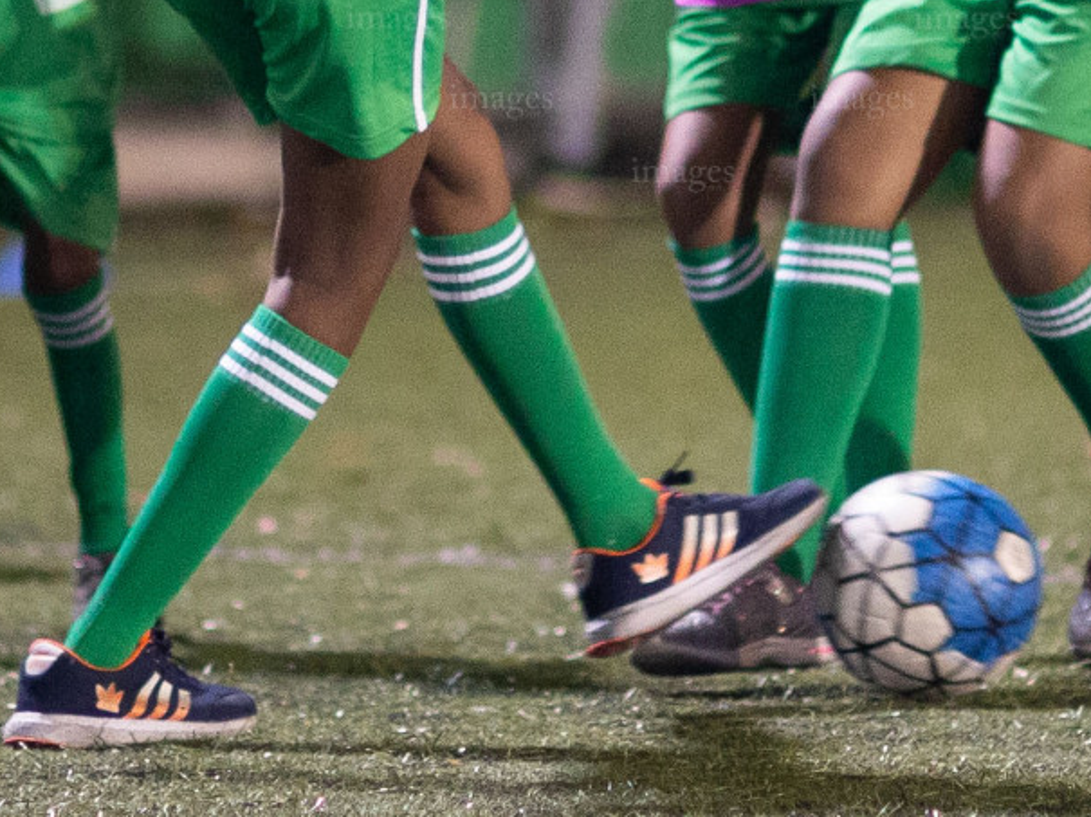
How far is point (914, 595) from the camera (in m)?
8.13
